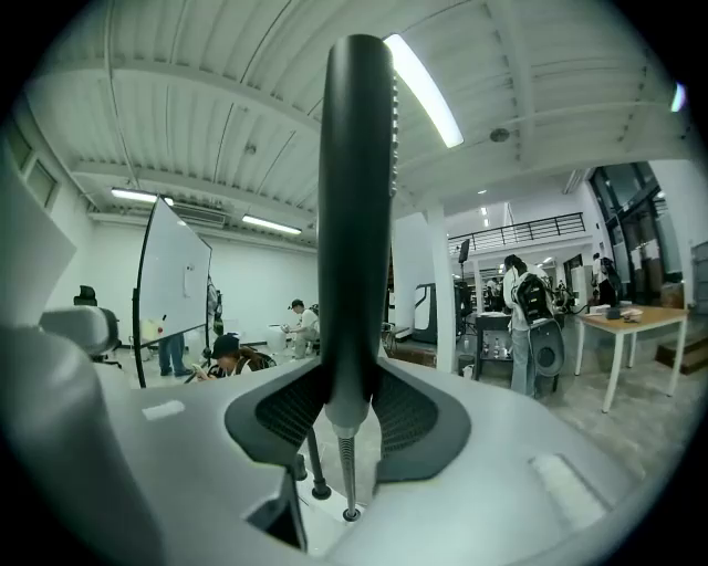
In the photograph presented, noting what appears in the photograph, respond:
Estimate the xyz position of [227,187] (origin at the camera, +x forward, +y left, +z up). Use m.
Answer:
(2.045, 1.937, 1.398)

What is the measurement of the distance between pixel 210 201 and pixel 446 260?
13.269 ft

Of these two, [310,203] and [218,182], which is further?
[310,203]

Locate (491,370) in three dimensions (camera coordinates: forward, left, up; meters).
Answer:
(1.632, -1.820, -1.224)

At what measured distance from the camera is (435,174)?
2.042 metres

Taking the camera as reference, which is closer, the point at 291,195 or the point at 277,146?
the point at 277,146

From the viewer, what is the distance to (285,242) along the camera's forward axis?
3960mm

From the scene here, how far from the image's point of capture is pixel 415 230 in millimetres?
3334

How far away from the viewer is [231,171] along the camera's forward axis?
70.88 inches

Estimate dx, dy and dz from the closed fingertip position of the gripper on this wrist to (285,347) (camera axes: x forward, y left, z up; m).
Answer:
(3.286, 1.462, -1.506)

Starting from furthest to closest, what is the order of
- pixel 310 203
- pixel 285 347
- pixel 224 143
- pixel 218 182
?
pixel 285 347 → pixel 310 203 → pixel 218 182 → pixel 224 143

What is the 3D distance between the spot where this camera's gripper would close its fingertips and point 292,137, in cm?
220.2

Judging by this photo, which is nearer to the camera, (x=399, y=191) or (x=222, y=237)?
(x=399, y=191)

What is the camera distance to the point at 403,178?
2.203m

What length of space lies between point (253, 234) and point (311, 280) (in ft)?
6.113

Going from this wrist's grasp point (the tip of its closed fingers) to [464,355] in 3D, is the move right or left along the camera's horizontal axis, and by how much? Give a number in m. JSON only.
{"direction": "right", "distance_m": 1.494}

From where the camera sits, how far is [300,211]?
2.965m

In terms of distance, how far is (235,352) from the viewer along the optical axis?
0.971m

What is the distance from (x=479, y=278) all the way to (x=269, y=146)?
7.873 metres

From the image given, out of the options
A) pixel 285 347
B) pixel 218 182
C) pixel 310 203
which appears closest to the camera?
pixel 218 182

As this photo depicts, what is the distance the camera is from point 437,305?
2.181 metres

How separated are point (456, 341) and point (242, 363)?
289.0 centimetres

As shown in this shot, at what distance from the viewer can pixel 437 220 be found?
7.459ft

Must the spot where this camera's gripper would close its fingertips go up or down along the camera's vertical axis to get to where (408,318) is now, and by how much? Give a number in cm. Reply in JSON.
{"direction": "down", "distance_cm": 71.1}

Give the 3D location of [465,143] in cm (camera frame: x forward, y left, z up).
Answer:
(141.1, -132.0, 157.4)

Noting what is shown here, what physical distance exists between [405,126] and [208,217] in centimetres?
339.4

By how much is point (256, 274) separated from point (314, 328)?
6.847ft
